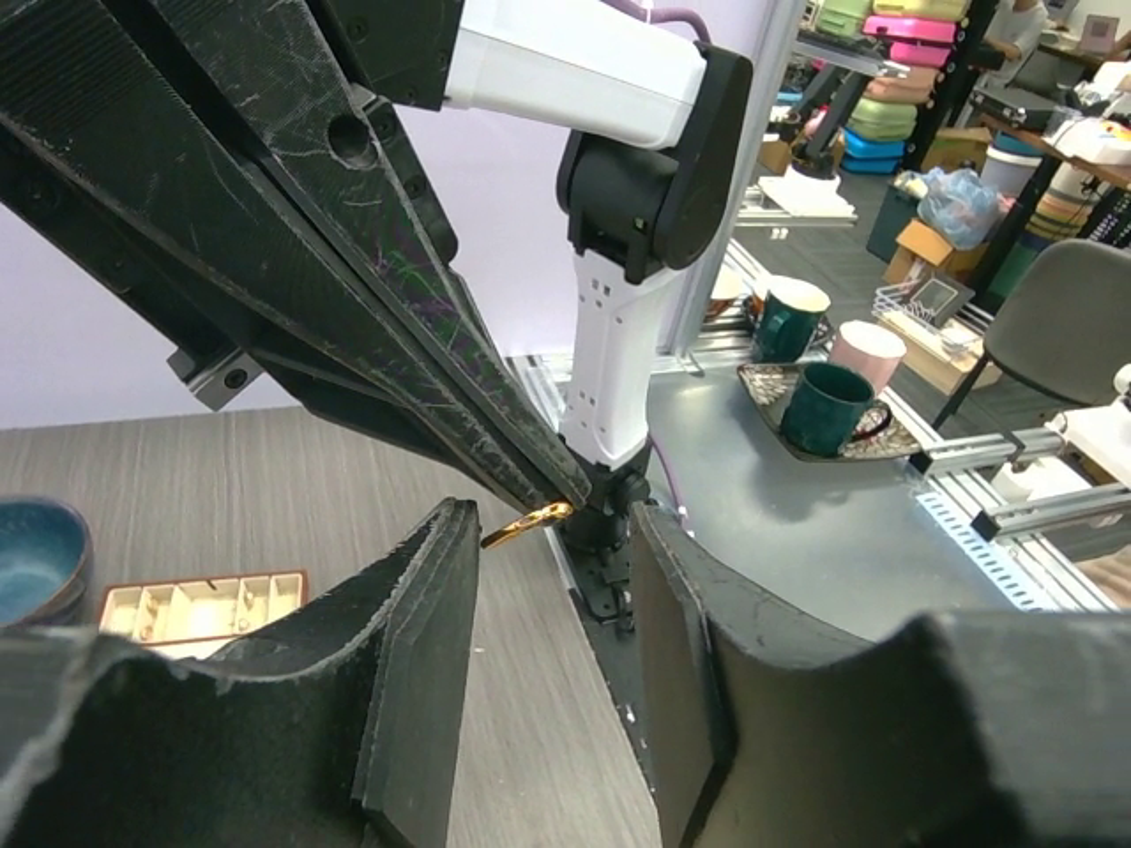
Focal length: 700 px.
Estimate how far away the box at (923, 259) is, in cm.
306.4
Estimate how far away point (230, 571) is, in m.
0.62
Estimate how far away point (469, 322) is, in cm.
13.3
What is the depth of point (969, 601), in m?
0.73
